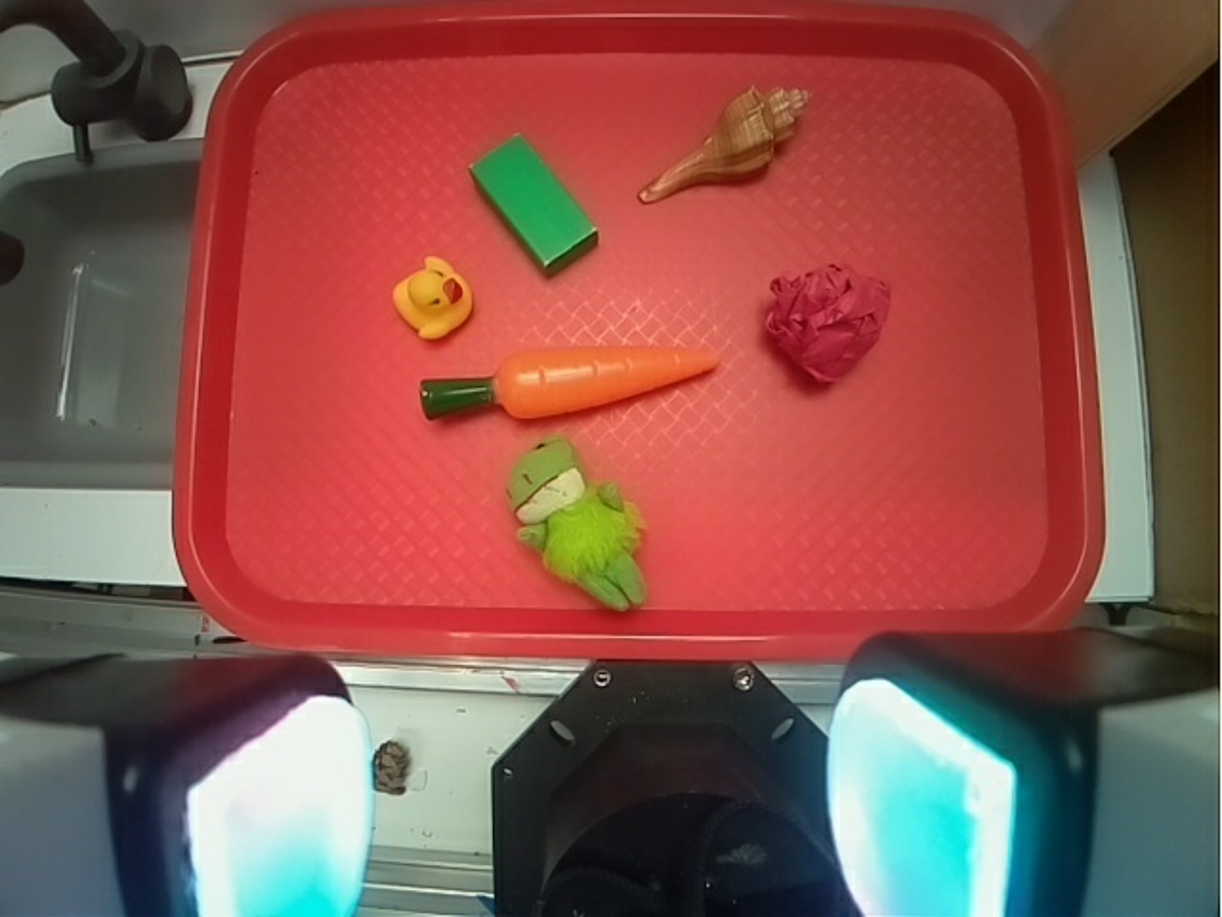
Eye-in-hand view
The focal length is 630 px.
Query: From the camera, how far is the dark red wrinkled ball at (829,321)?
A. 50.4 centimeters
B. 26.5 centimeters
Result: B
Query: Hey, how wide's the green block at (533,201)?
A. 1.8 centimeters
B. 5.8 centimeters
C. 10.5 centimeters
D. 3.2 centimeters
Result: D
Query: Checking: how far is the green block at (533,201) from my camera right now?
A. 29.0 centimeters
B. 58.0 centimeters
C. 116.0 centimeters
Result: A
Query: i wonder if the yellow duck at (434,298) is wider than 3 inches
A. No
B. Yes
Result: A
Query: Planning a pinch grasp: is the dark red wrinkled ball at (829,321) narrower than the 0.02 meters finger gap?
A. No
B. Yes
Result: A
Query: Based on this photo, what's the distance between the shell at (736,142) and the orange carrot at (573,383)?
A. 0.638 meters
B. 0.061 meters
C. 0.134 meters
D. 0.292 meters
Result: C
